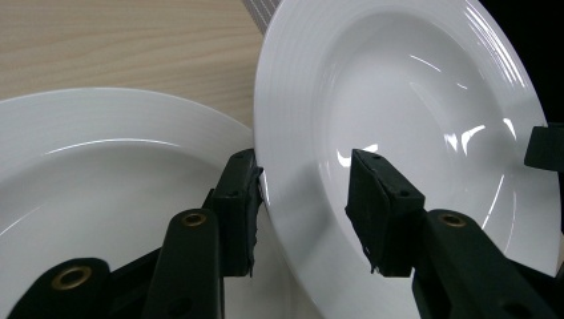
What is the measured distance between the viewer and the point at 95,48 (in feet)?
0.66

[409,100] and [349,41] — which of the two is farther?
[409,100]

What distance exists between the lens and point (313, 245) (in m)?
0.09

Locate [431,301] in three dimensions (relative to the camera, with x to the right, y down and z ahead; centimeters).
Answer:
(3.4, 3.2, 6.4)

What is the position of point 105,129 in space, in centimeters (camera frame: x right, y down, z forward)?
(-8.7, -1.5, 14.3)

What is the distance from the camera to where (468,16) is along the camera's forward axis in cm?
17.7

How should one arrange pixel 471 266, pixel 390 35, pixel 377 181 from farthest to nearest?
pixel 390 35, pixel 377 181, pixel 471 266

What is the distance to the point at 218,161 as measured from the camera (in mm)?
165

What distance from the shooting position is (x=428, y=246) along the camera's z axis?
6.5 centimetres

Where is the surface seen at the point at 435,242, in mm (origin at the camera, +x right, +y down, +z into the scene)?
(34, 18, 63)

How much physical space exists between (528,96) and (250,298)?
219 mm

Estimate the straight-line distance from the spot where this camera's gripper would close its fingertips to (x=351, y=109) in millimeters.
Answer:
62

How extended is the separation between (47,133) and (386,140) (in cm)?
17.2

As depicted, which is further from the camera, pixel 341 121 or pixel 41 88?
pixel 41 88

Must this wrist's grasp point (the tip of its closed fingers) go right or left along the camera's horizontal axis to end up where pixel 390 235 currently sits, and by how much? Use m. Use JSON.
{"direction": "right", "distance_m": 0.017}

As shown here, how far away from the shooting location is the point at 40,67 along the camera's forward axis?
18.0cm

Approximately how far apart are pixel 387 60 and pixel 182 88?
0.15 meters

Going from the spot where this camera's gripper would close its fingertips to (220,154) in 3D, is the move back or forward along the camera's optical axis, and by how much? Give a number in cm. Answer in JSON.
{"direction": "forward", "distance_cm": 5.4}

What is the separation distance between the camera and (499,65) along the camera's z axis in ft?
0.61

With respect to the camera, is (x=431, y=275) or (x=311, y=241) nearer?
(x=431, y=275)

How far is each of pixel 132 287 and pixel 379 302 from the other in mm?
76

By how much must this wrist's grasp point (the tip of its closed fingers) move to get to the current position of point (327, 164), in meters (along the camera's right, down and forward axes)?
(0.010, -0.004, 0.011)

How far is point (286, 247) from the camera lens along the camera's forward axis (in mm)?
90

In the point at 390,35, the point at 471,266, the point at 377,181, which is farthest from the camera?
the point at 390,35

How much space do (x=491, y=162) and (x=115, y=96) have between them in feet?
0.76

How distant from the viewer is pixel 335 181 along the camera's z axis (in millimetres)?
127

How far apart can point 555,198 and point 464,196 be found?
0.173ft
